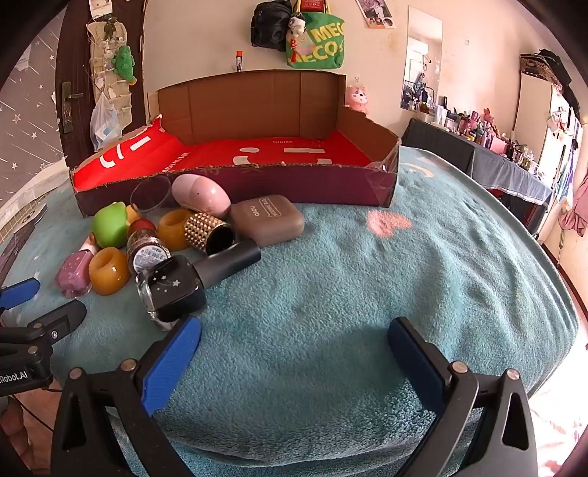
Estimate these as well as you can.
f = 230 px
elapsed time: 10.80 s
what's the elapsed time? The elapsed time is 10.80 s.
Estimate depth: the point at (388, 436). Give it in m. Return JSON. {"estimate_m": 0.065}
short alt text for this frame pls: Gripper over a cluttered round table
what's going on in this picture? A robot gripper reaches over a table covered in a blue-green cloth, with a pile of small items and an open cardboard box on it and a cluttered room behind.
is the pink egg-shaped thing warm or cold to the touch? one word Unknown
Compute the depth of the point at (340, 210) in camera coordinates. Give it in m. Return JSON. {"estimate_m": 0.195}
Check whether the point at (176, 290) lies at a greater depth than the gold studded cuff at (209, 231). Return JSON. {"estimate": false}
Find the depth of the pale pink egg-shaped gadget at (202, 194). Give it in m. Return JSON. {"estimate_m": 0.145}
